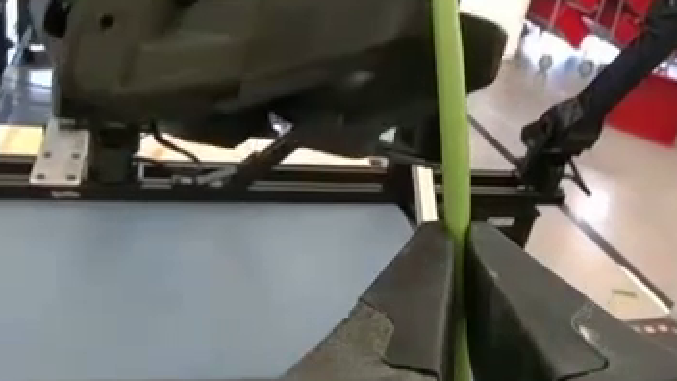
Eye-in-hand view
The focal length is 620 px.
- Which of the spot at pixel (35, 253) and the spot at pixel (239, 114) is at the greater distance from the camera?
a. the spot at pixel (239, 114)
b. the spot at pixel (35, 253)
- b. the spot at pixel (35, 253)
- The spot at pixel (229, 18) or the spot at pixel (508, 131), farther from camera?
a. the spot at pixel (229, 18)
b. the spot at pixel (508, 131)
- b. the spot at pixel (508, 131)
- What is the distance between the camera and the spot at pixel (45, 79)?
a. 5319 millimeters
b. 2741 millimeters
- b. 2741 millimeters
